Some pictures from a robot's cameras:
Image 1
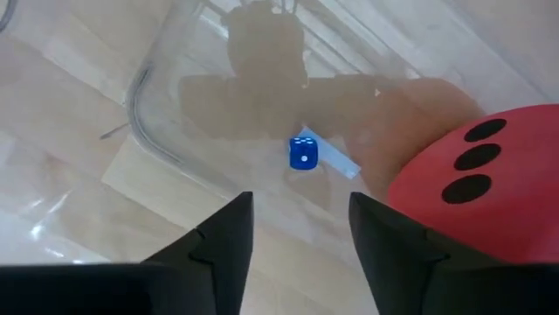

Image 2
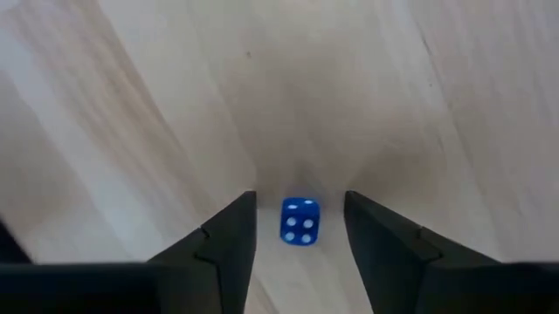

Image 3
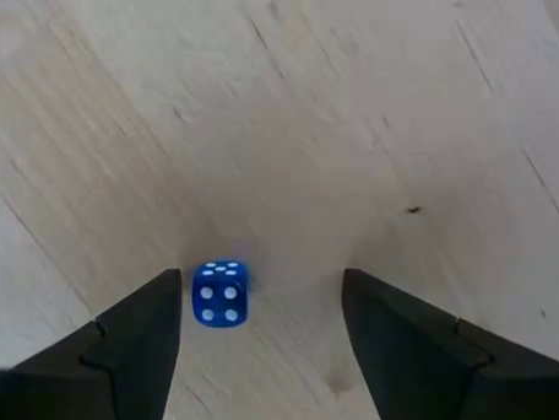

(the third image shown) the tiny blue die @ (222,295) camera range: 3.9 inches
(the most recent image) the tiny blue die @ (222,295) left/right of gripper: left
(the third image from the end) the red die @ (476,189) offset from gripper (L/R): right: 2.4 inches
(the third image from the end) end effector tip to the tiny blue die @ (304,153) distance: 1.9 inches
